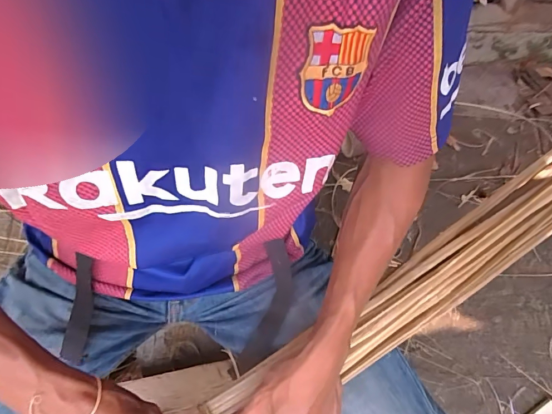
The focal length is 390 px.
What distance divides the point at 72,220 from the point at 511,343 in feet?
2.58

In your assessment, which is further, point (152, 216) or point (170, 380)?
point (170, 380)

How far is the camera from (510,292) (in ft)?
2.57

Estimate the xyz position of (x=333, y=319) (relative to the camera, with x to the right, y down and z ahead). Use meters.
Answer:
(0.054, 0.106, 0.358)

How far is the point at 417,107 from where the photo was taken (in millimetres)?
315

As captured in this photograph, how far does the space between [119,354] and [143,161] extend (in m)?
0.33

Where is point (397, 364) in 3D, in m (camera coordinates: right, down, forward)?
(0.144, 0.185, 0.446)

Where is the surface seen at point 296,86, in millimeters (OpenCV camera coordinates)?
(14, -77, 246)

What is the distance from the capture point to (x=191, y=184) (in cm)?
29.5

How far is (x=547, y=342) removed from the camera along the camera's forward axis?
2.407 feet

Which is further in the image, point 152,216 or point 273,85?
point 152,216

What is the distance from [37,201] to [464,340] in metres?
0.74

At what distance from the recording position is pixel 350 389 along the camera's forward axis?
42.2 centimetres

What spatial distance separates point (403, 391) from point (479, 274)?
0.16 metres

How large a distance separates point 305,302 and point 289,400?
13.7cm

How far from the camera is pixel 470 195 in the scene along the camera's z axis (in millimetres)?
919

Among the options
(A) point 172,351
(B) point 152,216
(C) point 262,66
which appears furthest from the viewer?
(A) point 172,351

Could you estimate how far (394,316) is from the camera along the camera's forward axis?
17.39 inches

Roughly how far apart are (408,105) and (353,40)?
101 millimetres

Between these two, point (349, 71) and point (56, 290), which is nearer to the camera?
point (349, 71)

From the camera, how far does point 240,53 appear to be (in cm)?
21.6

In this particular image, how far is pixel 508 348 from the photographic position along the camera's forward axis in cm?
72.0

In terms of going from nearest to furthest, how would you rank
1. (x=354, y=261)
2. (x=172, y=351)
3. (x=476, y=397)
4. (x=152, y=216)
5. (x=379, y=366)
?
(x=152, y=216)
(x=354, y=261)
(x=379, y=366)
(x=172, y=351)
(x=476, y=397)
